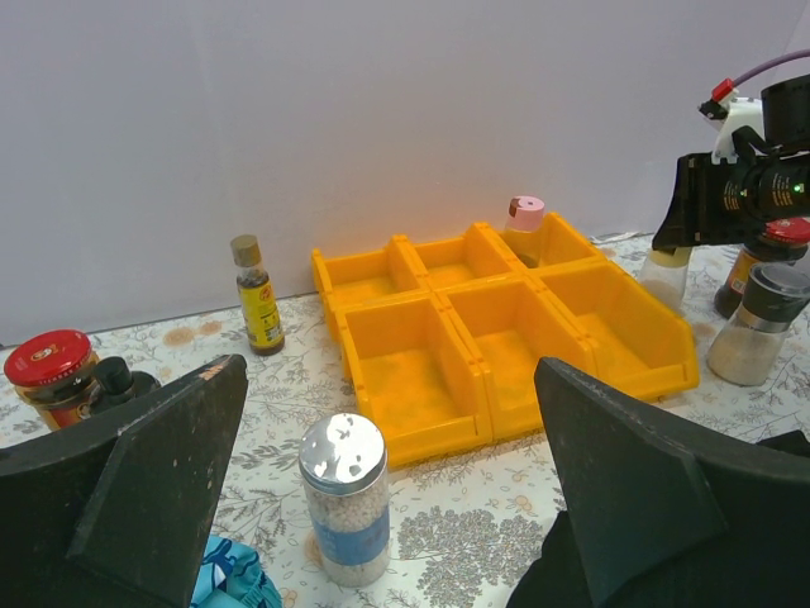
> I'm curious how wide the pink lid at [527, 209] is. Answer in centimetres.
4.7 centimetres
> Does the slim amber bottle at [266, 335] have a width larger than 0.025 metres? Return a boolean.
true
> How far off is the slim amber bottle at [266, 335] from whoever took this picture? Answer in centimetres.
Around 59.5 centimetres.
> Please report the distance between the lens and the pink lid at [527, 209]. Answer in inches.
Maybe 26.7 inches.
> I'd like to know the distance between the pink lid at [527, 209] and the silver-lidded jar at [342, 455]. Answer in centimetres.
47.6 centimetres
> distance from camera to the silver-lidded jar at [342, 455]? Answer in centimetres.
Looks like 32.2 centimetres.
